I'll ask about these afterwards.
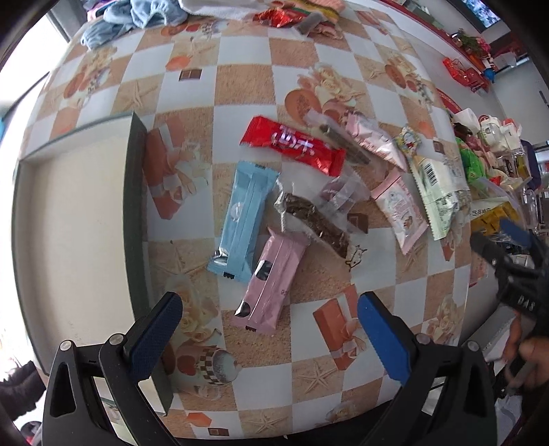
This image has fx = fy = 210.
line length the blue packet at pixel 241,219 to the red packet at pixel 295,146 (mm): 79
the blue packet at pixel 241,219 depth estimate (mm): 167
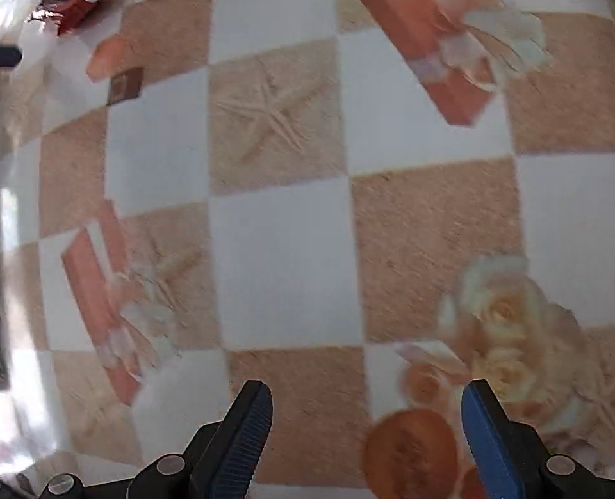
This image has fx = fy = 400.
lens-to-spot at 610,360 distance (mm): 140
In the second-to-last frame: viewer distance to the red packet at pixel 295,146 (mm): 172
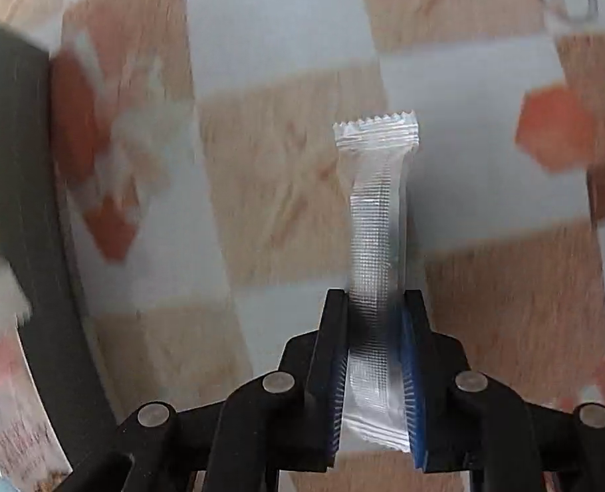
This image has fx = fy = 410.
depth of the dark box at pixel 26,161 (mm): 122
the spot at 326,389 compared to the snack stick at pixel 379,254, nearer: spot at 326,389
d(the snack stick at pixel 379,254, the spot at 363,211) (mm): 14
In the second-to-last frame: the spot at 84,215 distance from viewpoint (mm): 220
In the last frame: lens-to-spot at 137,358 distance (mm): 146
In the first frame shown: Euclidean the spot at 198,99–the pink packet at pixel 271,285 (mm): 191
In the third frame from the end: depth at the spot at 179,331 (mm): 168
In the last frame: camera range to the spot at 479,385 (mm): 73
